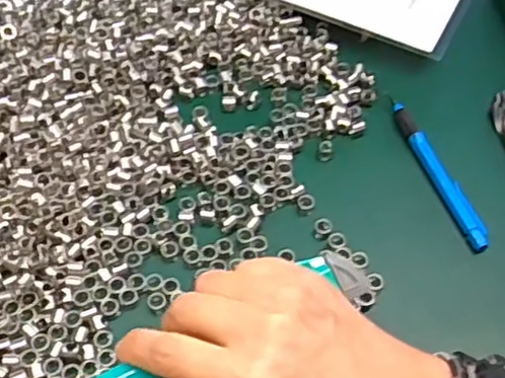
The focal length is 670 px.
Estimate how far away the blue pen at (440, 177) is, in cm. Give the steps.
Edge pixels: (395, 102), (485, 249)
True size across the view ≈ 10.9 cm
Size in the image = √((485 - 395)² + (249 - 102)²) = 172 px
Depth = focal length · true size / size in the image = 670 · 10.9 / 172 = 42.5 cm
